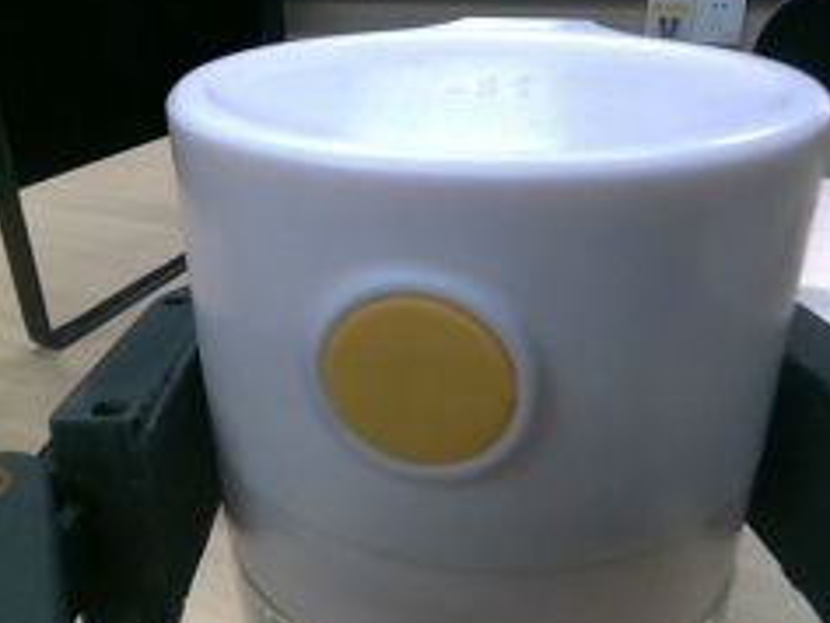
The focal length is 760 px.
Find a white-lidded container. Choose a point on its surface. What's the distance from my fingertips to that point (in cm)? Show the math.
Where the fingertips would meet: pixel (460, 324), depth ≈ 11.2 cm
White-lidded container: pixel (499, 201), depth ≈ 5.2 cm
Forward = object depth - fingertip depth = 5.2 - 11.2 = -6.0 cm
Right of the fingertips ≈ -0.2 cm
Down from the fingertips ≈ -1.2 cm
Straight-line distance = √(forward² + right² + down²) = √((-6.0)² + (-0.2)² + (-1.2)²) = 6.1 cm
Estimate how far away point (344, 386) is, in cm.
6.0
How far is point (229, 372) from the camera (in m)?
0.070
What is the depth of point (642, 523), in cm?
6.6
